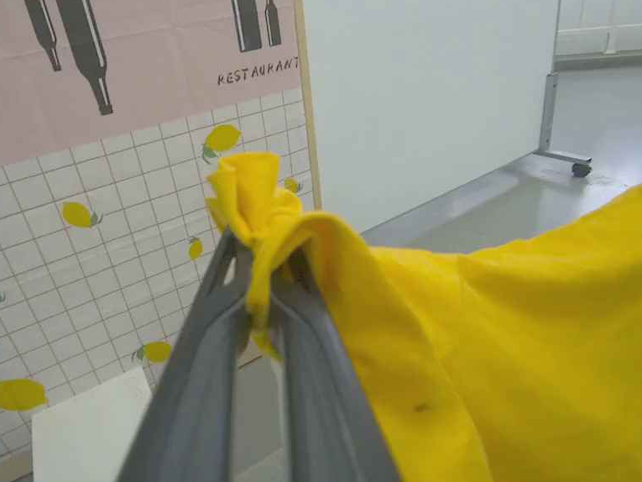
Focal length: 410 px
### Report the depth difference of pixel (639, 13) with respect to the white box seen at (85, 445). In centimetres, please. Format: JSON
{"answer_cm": 211.0}

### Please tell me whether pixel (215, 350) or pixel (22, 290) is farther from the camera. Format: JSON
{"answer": "pixel (22, 290)"}

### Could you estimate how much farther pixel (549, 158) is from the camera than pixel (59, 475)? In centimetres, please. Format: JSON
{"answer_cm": 123.9}

